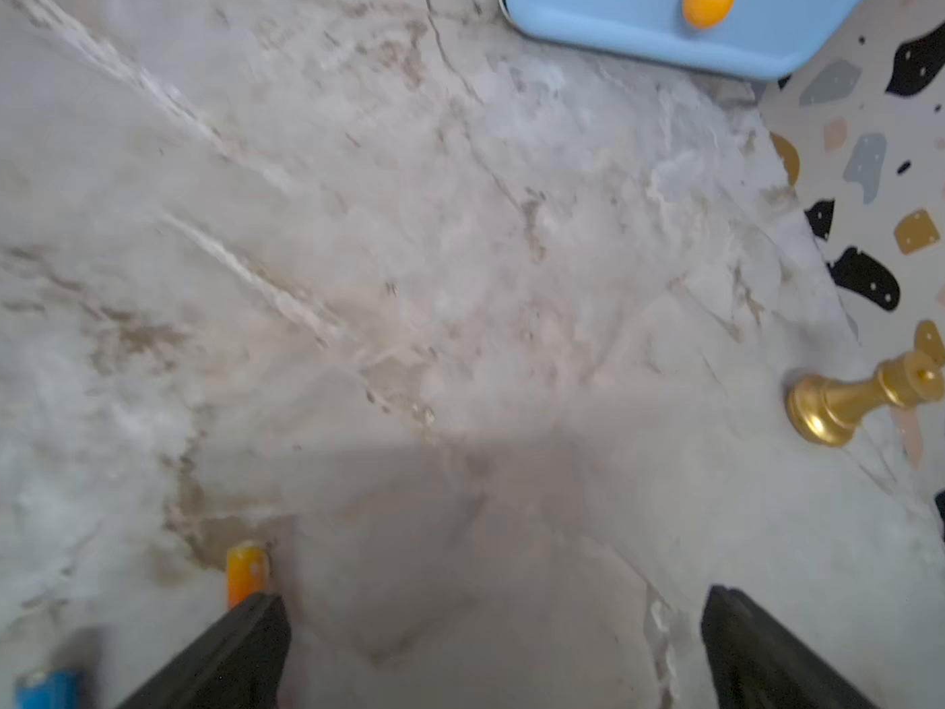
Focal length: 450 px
What's the hand-relative offset to the blue battery at column 46, row 705?
Answer: 9.4 centimetres to the left, 1.4 centimetres down, 1.0 centimetres back.
